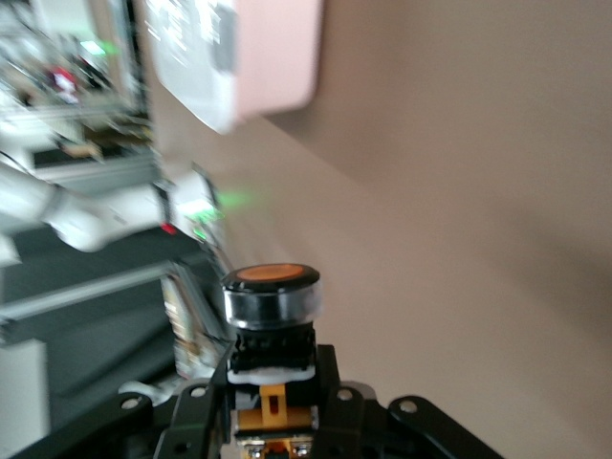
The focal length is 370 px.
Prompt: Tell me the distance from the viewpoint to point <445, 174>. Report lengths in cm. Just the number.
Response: 38.0

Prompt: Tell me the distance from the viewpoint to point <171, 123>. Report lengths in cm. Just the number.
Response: 129.4

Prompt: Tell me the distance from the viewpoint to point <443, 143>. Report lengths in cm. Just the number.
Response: 37.4

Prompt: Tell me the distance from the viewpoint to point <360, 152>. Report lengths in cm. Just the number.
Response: 48.3

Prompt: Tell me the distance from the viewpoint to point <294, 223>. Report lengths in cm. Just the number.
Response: 68.9

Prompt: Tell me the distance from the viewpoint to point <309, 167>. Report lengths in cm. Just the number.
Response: 60.0

